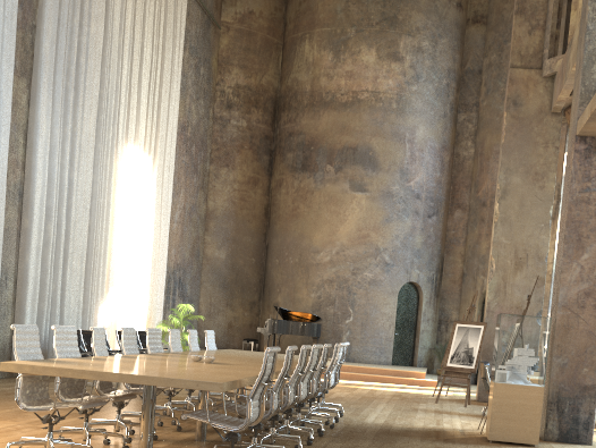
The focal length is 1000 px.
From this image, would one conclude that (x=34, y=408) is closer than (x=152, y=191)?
Yes

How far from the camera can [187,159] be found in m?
25.2

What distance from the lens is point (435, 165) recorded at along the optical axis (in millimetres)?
27408

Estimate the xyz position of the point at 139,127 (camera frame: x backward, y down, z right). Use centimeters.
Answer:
(-2060, -186, -314)

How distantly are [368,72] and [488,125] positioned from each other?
3.59 metres

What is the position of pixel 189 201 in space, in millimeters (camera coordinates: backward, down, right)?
(-25602, -534, -2708)

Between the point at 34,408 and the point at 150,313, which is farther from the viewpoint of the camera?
the point at 150,313

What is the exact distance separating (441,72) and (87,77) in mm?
12323

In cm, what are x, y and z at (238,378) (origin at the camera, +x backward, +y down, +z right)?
(-745, 115, -45)

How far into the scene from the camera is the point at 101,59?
61.0 ft

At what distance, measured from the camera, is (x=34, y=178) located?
15.8 meters

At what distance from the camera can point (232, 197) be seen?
2770 centimetres

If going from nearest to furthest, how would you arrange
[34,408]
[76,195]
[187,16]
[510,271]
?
[34,408] → [76,195] → [510,271] → [187,16]

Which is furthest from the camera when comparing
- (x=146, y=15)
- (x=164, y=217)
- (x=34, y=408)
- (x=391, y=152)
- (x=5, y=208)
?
(x=391, y=152)

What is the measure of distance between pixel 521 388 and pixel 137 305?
11.3 m

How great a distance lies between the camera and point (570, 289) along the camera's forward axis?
41.0 feet

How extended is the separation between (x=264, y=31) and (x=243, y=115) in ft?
7.90

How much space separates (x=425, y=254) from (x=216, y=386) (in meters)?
20.7

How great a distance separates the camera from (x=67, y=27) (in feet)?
55.2

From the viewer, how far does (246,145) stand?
28.0 meters

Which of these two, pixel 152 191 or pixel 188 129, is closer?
pixel 152 191

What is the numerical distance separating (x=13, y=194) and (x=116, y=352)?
2950 mm

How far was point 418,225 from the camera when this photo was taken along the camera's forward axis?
27.0 metres
